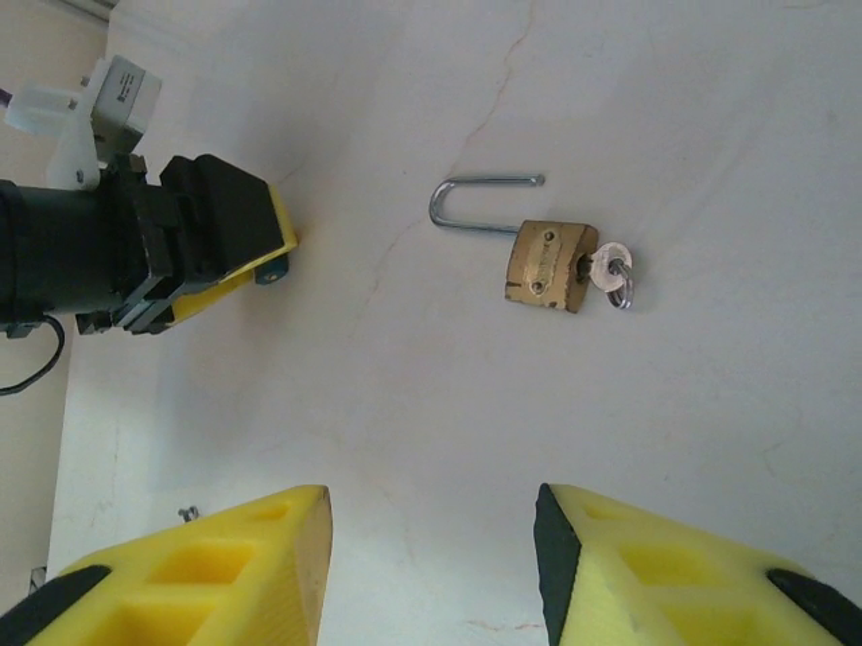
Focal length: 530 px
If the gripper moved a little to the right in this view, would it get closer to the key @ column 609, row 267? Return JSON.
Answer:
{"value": "yes"}
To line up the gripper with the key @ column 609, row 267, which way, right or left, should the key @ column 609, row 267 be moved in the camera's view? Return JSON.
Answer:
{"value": "left"}
